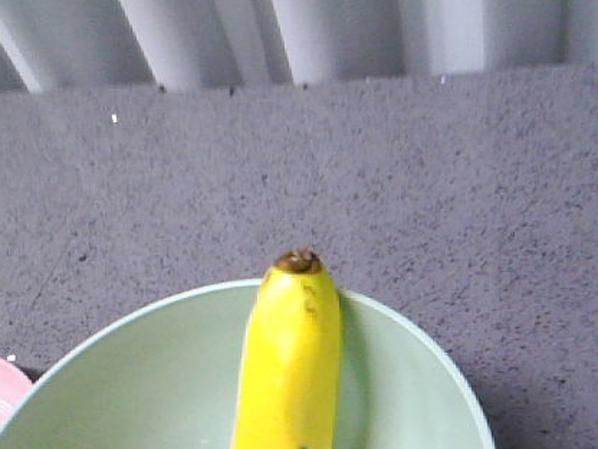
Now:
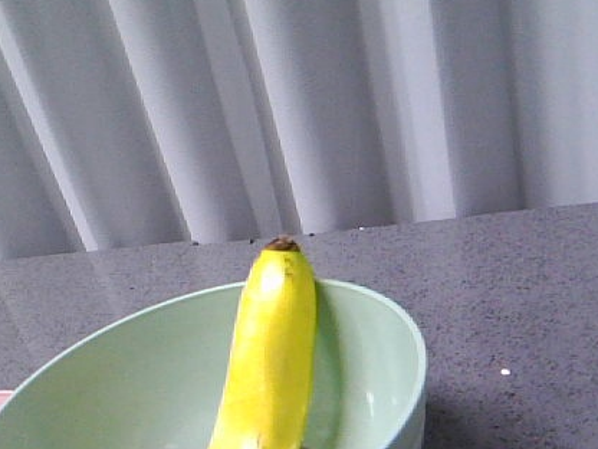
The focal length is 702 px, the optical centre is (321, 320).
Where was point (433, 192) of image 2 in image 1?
[458, 34]
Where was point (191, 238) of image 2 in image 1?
[155, 78]
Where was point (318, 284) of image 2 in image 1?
[342, 300]
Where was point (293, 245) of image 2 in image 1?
[314, 262]
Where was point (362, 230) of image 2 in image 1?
[369, 84]
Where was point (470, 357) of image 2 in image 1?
[511, 317]
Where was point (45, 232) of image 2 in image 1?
out of view
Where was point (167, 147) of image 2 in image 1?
out of view
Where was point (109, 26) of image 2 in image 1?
out of view
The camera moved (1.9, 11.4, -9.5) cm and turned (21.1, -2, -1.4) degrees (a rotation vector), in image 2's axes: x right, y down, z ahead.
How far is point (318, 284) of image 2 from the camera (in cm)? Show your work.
In image 1: (342, 300)
Lens distortion: small
With the camera's turn undone = (342, 300) rotated by (-21.1, 2, 1.4) degrees = (366, 569)
Shift in y = 569 - 284 = 285 px
Pixels from centre = 569 - 320 = 249 px
Depth = (focal length × move down - pixels from centre × move ahead) / shift = (702 × 11.4 - 249 × (-9.5)) / 285 = (8002.8 - (-2365.5)) / 285 = 10368.3 / 285 = 36.4 cm
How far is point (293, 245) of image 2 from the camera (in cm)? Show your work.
In image 1: (314, 262)
Lens distortion: small
With the camera's turn undone = (314, 262) rotated by (-21.1, 2, 1.4) degrees = (337, 526)
Shift in y = 526 - 245 = 281 px
Pixels from centre = 526 - 320 = 206 px
Depth = (focal length × move down - pixels from centre × move ahead) / shift = (702 × 11.4 - 206 × (-9.5)) / 281 = (8002.8 - (-1957)) / 281 = 9959.8 / 281 = 35.4 cm
